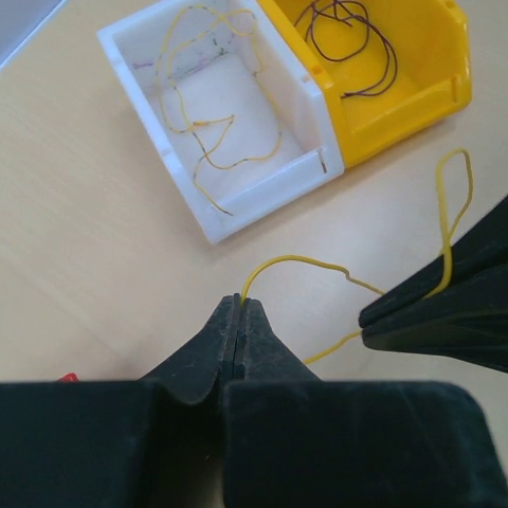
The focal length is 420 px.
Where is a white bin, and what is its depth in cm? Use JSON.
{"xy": [273, 97], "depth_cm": 36.3}
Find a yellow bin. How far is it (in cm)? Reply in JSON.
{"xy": [427, 31], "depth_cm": 32.4}
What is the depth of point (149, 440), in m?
0.04
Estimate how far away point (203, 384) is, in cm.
7.4
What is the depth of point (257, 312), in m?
0.12
